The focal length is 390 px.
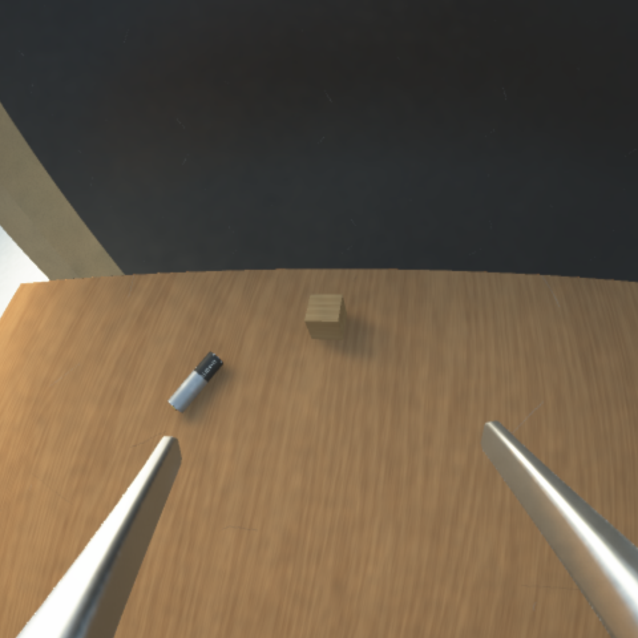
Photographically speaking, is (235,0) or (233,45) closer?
(235,0)

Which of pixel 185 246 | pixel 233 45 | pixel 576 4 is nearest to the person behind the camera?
pixel 576 4

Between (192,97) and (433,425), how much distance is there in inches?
16.04

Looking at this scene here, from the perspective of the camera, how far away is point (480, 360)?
249mm

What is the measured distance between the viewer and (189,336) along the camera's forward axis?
0.312m

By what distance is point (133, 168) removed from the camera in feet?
1.520

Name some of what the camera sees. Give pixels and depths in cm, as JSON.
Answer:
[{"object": "cube", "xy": [326, 317], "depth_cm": 26.6}, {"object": "battery", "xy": [196, 382], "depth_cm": 26.9}]

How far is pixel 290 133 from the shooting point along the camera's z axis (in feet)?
1.306

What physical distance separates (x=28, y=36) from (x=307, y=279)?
46.7 cm

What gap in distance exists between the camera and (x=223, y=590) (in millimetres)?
190

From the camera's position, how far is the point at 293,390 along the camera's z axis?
0.870ft

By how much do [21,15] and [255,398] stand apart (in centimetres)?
52.2

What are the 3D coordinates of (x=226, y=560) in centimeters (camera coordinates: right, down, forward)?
(-5.7, 15.0, 20.2)

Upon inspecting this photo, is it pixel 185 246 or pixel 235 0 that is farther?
pixel 185 246

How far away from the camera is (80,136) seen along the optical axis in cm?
41.9

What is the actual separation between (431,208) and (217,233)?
309mm

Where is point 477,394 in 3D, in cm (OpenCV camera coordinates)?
(10.5, 4.9, 23.6)

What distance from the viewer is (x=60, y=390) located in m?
0.309
